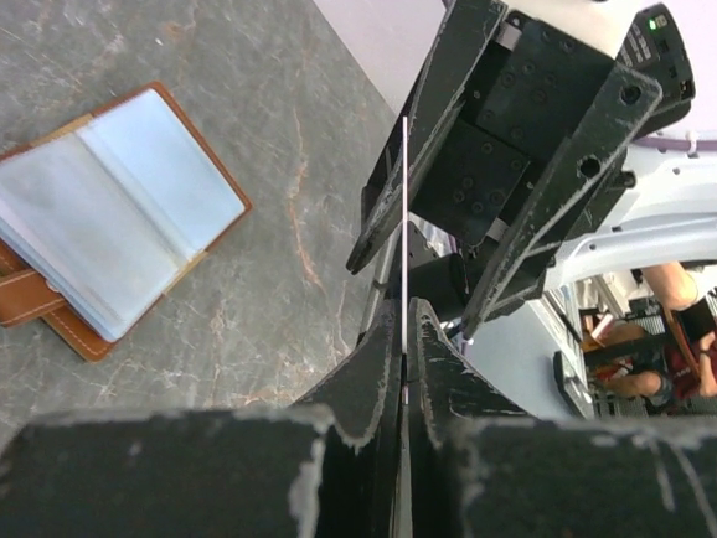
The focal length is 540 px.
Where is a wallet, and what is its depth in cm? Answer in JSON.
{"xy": [96, 212], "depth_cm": 27.8}
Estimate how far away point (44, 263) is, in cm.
24.6
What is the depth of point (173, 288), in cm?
31.8
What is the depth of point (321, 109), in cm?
54.7
